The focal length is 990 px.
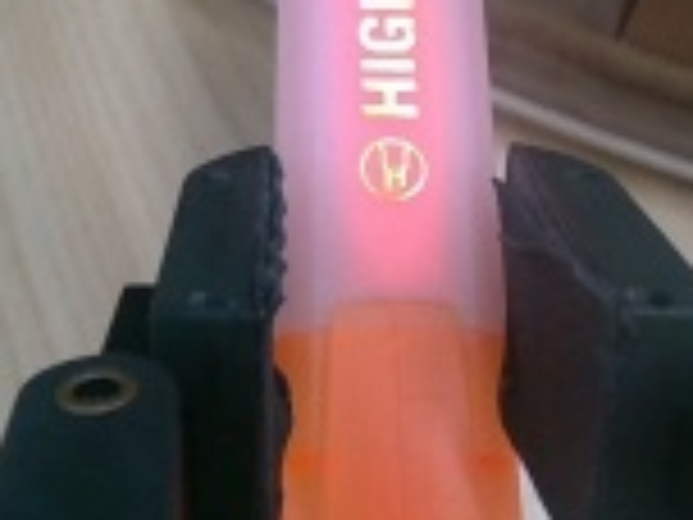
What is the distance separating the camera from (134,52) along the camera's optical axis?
0.175 m

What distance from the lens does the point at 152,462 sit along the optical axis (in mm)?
62

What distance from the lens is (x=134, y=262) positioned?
6.30 inches

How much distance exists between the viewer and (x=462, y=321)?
0.083m

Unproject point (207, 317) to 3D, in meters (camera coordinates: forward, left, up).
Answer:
(0.070, 0.010, -0.004)

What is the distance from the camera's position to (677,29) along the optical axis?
0.165 m

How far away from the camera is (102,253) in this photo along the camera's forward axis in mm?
161

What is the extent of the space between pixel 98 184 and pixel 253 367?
10.3 cm

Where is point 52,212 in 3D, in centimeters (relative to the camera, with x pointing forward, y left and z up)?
(16.3, 4.9, 0.8)

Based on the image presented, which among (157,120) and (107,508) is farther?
(157,120)

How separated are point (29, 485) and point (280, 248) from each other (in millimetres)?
31

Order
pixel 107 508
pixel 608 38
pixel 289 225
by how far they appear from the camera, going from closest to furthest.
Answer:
pixel 107 508 → pixel 289 225 → pixel 608 38

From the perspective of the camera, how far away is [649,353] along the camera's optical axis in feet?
0.231

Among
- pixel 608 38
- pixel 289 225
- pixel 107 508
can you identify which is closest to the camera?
pixel 107 508

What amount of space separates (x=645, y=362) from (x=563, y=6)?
114 millimetres

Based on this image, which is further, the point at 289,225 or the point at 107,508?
the point at 289,225

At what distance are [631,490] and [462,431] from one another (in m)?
0.013

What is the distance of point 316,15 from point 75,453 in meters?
0.049

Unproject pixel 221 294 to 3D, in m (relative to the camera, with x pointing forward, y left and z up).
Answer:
(0.071, 0.009, -0.002)

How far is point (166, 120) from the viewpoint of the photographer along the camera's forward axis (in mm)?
170

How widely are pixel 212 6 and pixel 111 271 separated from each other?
0.054 meters

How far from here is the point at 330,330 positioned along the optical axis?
0.082 meters
